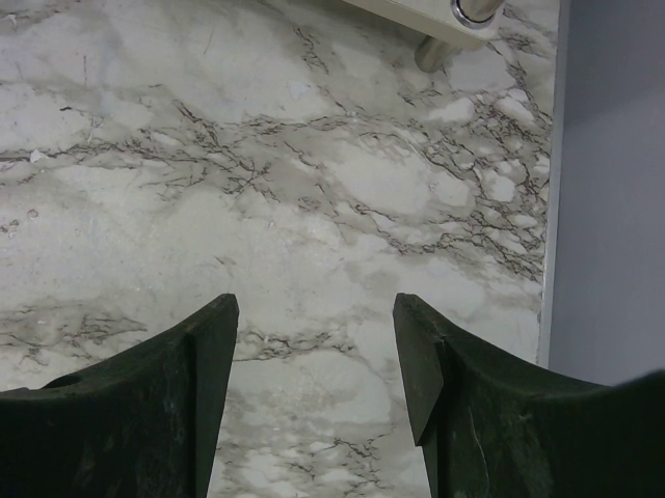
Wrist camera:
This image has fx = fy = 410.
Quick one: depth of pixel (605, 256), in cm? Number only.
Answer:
31.6
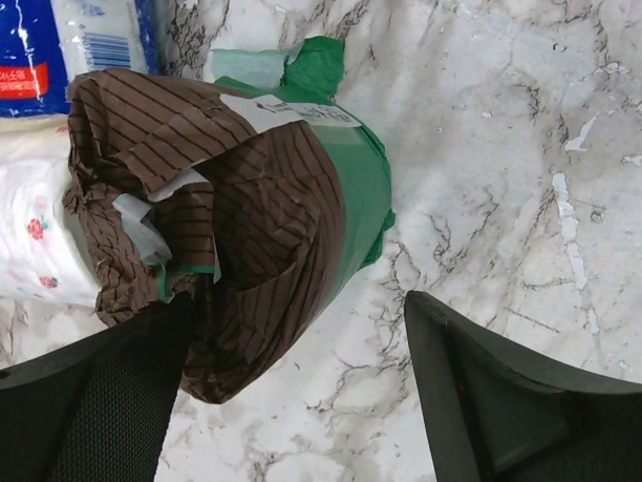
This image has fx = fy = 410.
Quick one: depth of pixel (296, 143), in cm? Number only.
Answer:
13.1
